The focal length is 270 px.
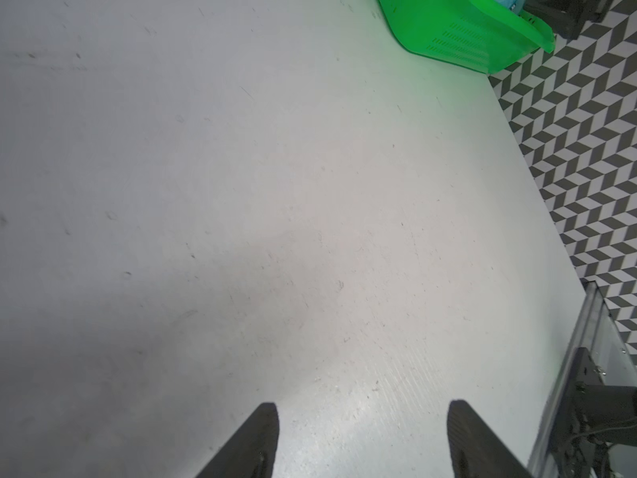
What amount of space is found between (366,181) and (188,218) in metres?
0.16

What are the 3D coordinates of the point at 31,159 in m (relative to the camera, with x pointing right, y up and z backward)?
(-0.136, 0.035, -0.142)

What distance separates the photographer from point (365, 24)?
0.34 m

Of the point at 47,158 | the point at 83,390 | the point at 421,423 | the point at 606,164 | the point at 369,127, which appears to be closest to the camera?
the point at 83,390

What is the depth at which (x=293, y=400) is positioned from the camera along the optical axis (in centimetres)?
16.1

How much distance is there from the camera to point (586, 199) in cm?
49.2

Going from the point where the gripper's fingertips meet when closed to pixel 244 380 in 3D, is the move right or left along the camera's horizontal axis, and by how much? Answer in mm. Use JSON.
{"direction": "left", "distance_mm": 50}

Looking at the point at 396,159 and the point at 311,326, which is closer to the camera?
the point at 311,326

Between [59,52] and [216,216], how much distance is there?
0.368 ft

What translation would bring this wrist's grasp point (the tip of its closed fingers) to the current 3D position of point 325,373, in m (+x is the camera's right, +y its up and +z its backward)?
(-0.003, -0.031, -0.084)

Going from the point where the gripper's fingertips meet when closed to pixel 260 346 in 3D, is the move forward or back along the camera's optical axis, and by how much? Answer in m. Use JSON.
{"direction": "forward", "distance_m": 0.070}

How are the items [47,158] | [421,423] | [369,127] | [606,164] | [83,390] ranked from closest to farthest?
[83,390]
[47,158]
[421,423]
[369,127]
[606,164]

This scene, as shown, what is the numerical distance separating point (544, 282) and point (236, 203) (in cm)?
47.8

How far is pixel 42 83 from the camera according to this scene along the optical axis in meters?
0.15

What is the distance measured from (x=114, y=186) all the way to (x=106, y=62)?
0.07 m

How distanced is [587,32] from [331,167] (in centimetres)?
56.7

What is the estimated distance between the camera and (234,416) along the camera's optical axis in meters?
0.14

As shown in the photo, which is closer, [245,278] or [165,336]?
[165,336]

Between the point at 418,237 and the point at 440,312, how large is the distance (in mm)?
73

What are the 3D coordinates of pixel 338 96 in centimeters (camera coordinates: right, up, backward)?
(2.2, 13.3, -27.3)

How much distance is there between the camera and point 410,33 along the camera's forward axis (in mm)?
341

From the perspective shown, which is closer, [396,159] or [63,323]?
[63,323]

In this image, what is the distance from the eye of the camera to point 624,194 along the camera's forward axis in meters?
0.45

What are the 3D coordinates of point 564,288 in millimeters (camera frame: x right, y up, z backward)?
(442, -82, -437)

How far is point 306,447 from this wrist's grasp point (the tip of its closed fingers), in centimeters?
9.1

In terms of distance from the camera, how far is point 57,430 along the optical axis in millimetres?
117

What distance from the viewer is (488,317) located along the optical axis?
29.3cm
